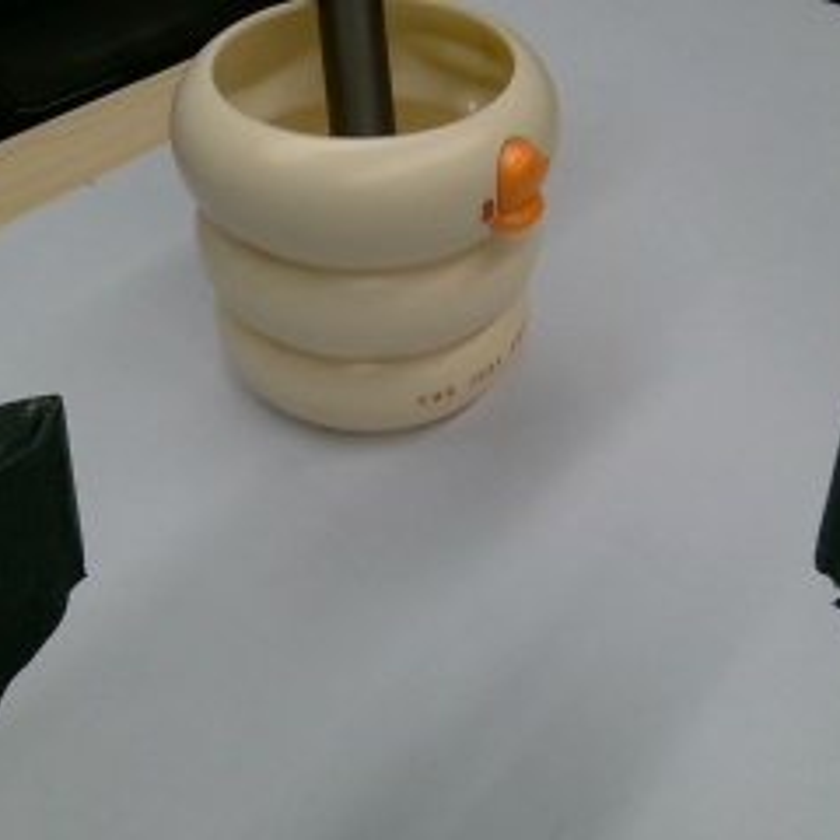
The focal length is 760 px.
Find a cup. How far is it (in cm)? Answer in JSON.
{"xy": [365, 236], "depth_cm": 17.8}
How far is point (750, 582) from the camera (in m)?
0.210
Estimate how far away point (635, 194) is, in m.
0.325
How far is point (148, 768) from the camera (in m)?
0.180
